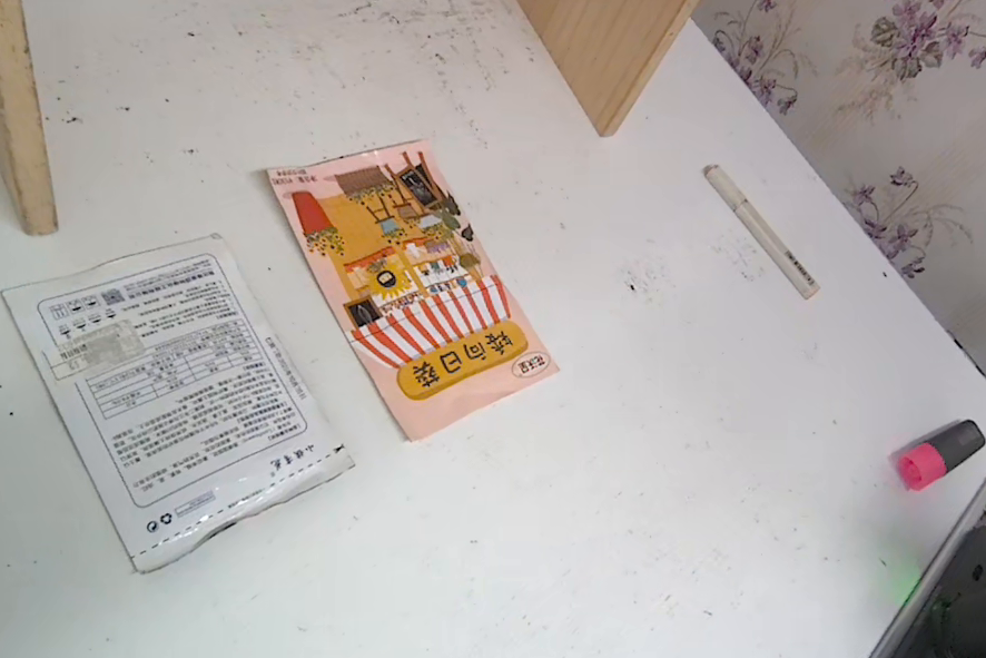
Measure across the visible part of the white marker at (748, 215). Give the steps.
Real size ≈ 13.3 cm
Endpoints: (707, 166), (813, 294)
Apparent size = sqrt((813 - 707)^2 + (294 - 166)^2) = 166 px
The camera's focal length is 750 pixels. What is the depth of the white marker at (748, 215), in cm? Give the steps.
Distance = focal length * real size / apparent size = 750 * 13.3 / 166 = 60.1 cm
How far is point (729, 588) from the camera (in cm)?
45.7
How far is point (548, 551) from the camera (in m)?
0.41
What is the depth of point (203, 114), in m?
0.44
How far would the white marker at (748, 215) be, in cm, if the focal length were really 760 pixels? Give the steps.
Distance = focal length * real size / apparent size = 760 * 13.3 / 166 = 60.9 cm
